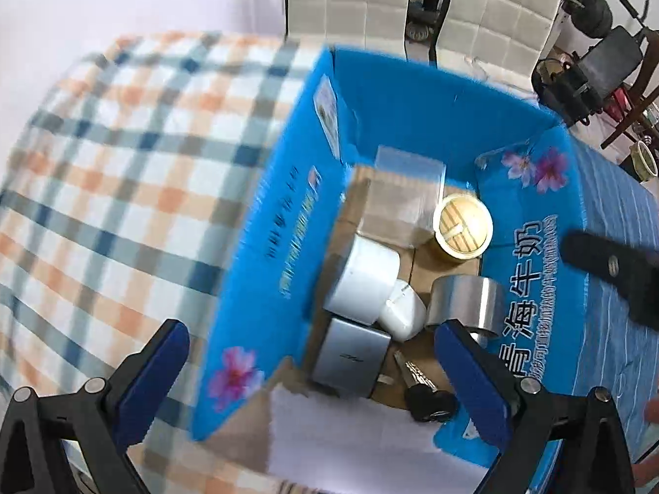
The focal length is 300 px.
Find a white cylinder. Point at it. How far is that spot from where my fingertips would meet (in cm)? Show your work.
Where the fingertips would meet: at (309, 310), depth ≈ 13.1 cm
White cylinder: at (362, 279), depth ≈ 22.4 cm
Forward = object depth - fingertip depth = 22.4 - 13.1 = 9.3 cm
Right of the fingertips ≈ 4.0 cm
Down from the fingertips ≈ 0.1 cm
Total distance = √(forward² + right² + down²) = √(9.3² + 4.0² + 0.1²) = 10.1 cm
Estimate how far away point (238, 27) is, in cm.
82.5
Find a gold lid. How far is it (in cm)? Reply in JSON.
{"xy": [462, 229], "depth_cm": 26.5}
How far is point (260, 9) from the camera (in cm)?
89.9
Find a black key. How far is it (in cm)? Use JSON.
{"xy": [426, 398], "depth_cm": 22.9}
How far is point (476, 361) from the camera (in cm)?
8.0
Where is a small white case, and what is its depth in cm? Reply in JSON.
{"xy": [402, 316], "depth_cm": 25.2}
